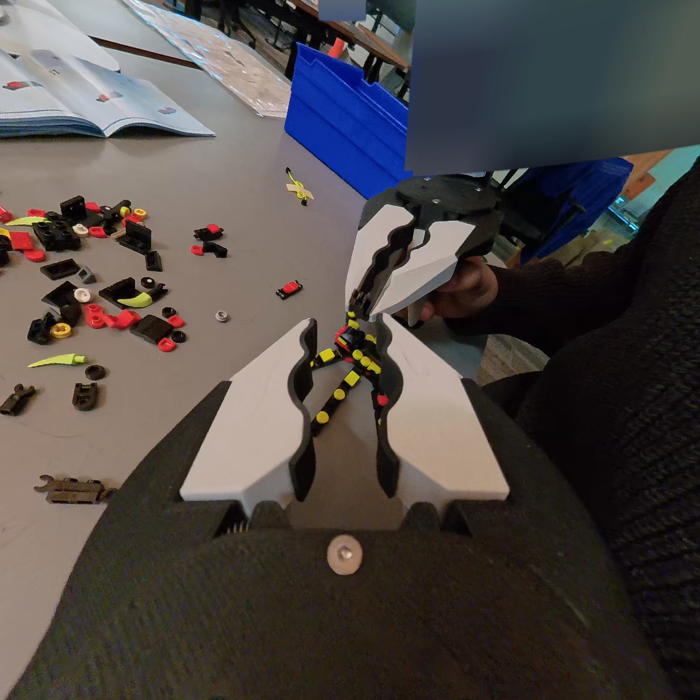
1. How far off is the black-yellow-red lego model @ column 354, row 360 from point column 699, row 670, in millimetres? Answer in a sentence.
A straight line from point column 699, row 670 to the black-yellow-red lego model @ column 354, row 360 would be 216 mm long.
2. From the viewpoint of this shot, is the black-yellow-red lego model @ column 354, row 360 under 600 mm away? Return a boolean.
true
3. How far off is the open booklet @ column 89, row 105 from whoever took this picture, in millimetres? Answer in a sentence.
Seen from the camera, the open booklet @ column 89, row 105 lies at a depth of 267 mm.
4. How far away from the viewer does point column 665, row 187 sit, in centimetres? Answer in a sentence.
In camera coordinates, point column 665, row 187 has a depth of 396.4 cm.
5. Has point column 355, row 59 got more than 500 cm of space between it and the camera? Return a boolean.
false
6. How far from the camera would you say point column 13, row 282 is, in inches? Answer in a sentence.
The distance between the lens and point column 13, row 282 is 6.4 in.
